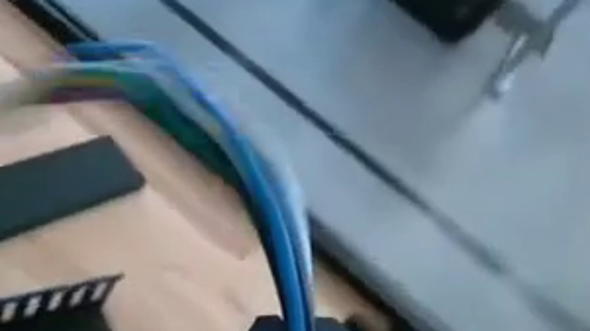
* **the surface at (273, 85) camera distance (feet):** 7.2
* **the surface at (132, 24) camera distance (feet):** 6.7
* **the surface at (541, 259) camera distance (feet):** 7.4
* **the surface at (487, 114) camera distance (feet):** 8.9
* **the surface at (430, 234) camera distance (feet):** 6.8
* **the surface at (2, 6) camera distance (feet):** 1.8
